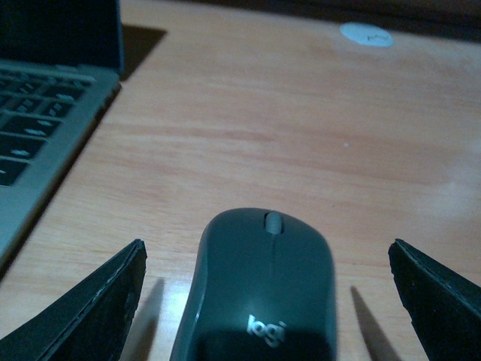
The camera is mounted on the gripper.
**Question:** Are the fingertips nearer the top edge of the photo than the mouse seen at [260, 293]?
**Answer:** yes

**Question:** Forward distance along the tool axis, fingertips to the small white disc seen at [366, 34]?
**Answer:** about 37.4 cm

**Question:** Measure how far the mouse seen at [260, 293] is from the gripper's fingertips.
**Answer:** about 1.3 cm

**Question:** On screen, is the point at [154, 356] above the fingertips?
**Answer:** no

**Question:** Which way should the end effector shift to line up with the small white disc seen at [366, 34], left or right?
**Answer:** right

